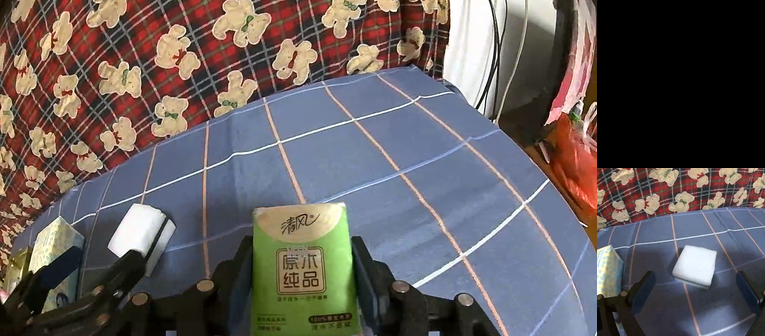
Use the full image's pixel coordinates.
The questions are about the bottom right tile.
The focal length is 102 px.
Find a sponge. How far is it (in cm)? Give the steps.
Location: (695, 265)
Endpoints: (677, 260), (714, 271)
Size in the image = √((714 - 677)² + (271 - 260)²) = 39 px
Actual size ≈ 5.5 cm
Distance = focal length · actual size / size in the image = 102 · 5.5 / 39 = 14.4 cm
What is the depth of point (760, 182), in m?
0.266
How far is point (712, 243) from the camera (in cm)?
20.8
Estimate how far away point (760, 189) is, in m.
0.287
